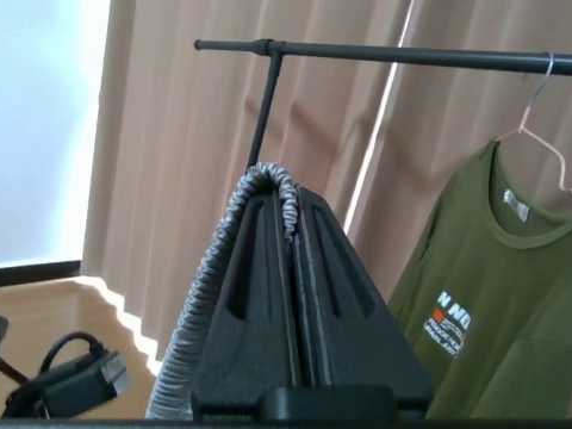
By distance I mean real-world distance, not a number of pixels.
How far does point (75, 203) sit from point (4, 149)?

approx. 36 cm

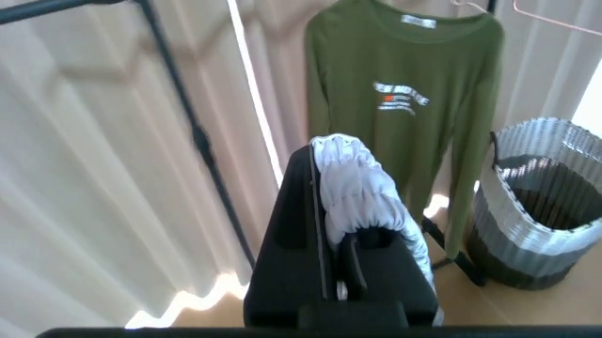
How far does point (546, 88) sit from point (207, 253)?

approx. 147 cm

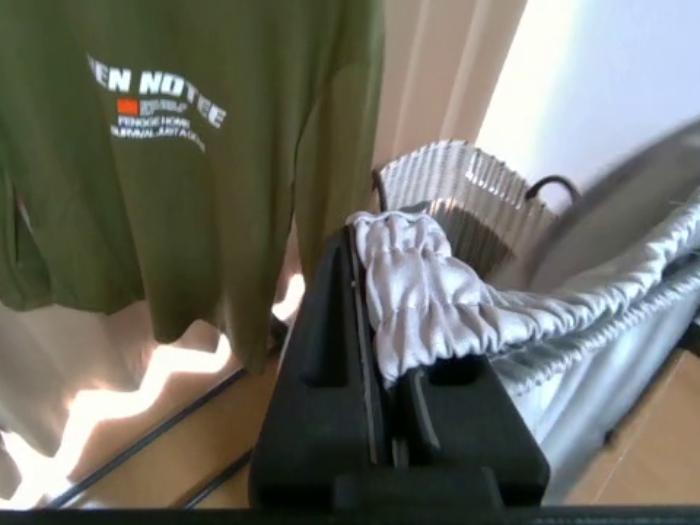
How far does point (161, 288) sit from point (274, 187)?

approx. 23 cm

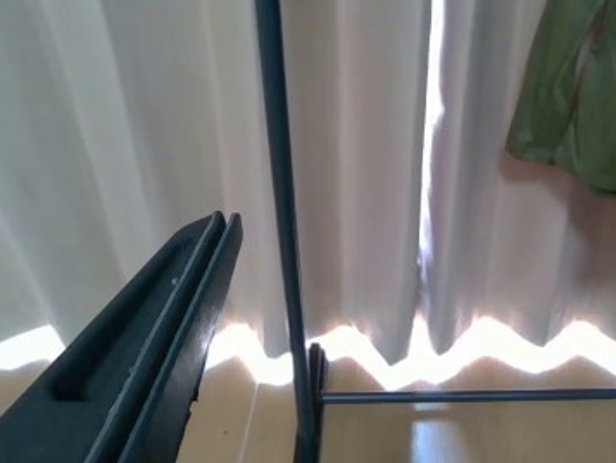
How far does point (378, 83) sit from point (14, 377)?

approx. 83 cm

